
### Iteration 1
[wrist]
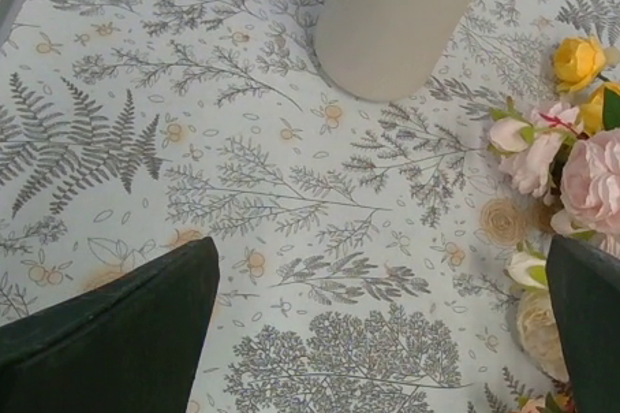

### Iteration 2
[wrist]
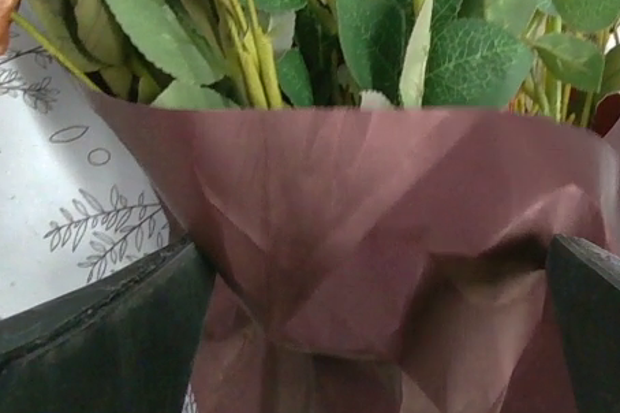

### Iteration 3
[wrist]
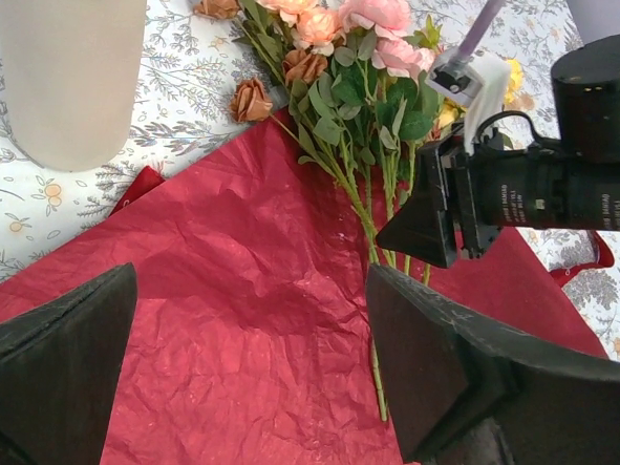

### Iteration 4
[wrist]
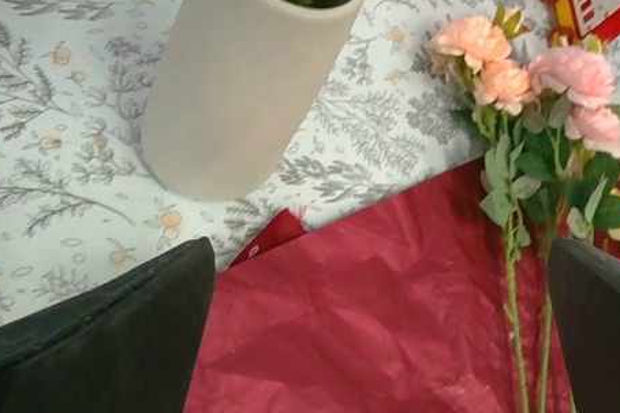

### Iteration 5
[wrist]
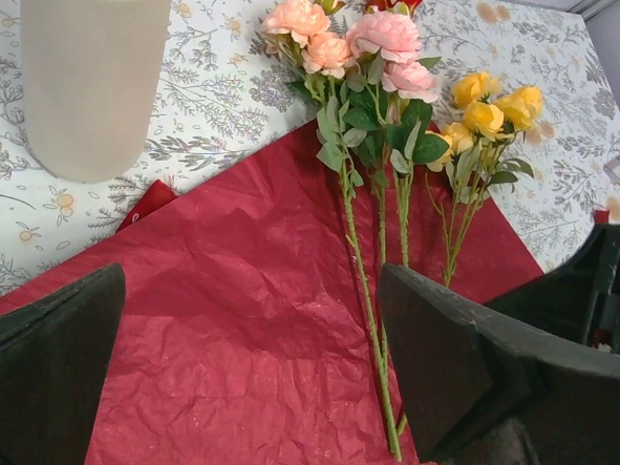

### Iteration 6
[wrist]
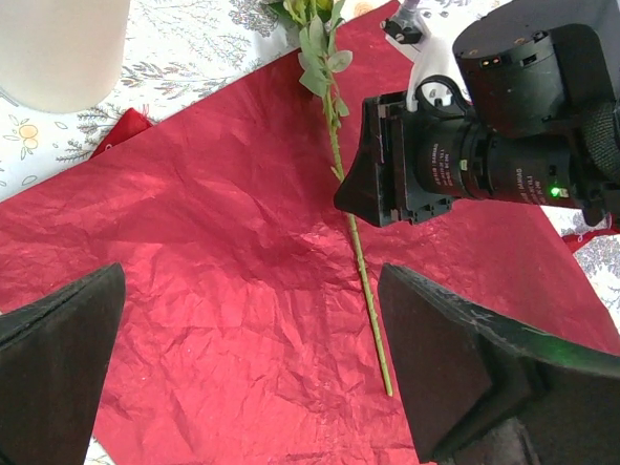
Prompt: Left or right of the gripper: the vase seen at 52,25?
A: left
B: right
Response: A

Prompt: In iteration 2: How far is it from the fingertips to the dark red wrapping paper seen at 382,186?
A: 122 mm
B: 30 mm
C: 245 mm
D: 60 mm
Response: B

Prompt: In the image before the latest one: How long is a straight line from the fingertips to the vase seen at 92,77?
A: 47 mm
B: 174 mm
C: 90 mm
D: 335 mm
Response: B

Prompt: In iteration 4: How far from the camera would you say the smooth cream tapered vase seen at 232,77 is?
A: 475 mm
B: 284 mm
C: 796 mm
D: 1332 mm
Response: B

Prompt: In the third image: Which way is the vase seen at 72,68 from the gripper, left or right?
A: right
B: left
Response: B

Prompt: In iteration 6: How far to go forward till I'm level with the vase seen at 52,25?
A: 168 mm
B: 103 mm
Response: A

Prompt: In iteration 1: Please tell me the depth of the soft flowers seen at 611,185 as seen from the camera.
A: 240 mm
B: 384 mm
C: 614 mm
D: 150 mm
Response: B

